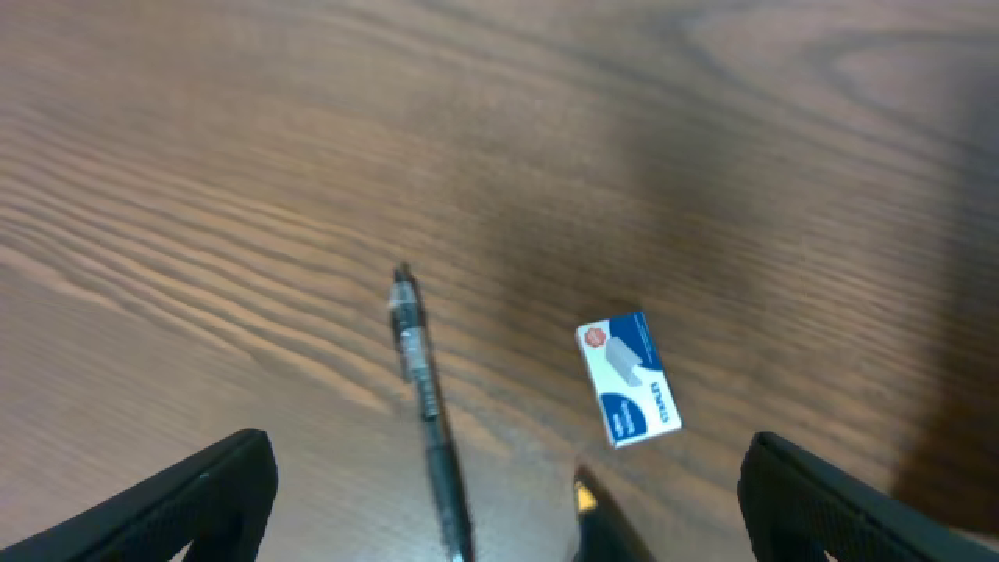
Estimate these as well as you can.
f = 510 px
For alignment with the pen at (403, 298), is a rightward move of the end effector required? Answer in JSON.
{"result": false}
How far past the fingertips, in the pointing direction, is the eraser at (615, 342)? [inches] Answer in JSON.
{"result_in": 5}
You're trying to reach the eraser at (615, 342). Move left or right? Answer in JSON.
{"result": "right"}
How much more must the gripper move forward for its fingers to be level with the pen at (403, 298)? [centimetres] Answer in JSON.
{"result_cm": 14}
